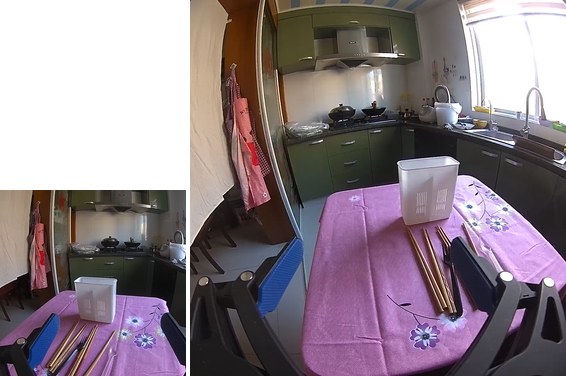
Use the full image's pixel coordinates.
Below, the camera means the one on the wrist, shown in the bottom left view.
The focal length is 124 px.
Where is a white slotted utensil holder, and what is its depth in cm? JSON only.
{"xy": [96, 299], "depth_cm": 41.8}
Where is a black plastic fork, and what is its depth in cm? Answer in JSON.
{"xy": [72, 352], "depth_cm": 30.4}
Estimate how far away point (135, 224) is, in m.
2.275
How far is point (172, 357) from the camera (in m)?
0.270
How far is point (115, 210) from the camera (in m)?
2.013
